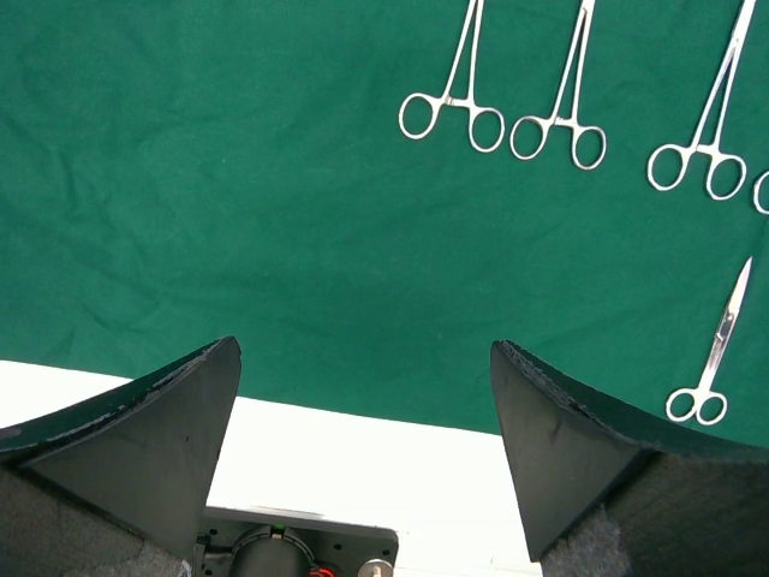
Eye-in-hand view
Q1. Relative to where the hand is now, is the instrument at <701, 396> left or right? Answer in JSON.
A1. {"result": "right"}

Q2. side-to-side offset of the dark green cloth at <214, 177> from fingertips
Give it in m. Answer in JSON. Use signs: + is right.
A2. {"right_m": -0.108}

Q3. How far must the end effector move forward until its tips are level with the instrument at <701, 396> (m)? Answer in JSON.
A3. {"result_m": 0.094}

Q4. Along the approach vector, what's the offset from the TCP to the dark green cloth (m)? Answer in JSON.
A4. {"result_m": 0.173}

